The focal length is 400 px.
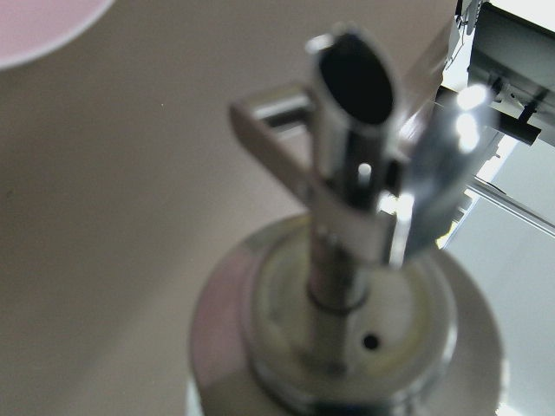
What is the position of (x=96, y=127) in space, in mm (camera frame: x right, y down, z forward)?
(-113, -49, 249)

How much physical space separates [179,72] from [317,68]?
156 mm

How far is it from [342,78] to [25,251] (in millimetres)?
229

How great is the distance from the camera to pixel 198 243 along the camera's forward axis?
17.02 inches

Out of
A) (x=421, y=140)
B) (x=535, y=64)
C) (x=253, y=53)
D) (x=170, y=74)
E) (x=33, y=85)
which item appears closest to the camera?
(x=421, y=140)

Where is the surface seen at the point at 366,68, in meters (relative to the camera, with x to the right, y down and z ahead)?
(0.032, -0.051, 0.147)

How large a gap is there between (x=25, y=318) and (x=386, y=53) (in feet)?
1.691

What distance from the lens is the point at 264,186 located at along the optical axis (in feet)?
1.580

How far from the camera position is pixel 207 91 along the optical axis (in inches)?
12.20

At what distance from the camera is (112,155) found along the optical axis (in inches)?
10.67

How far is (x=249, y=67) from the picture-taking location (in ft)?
1.094

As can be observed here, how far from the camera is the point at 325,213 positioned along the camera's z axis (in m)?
0.159

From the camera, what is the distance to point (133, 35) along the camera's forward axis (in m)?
0.233

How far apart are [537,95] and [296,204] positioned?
0.594 metres

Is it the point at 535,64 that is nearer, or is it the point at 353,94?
the point at 353,94

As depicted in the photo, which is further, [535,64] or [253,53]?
[535,64]

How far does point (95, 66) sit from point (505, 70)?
841 millimetres

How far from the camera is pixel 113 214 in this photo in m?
0.304

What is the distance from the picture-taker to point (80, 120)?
0.776 ft

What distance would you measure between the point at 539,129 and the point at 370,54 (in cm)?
91.0

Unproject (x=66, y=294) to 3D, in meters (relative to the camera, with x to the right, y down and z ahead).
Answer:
(-0.165, 0.068, 0.311)

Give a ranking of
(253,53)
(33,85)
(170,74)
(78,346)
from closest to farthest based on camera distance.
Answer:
(33,85) < (170,74) < (253,53) < (78,346)

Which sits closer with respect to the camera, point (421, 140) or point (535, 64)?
point (421, 140)
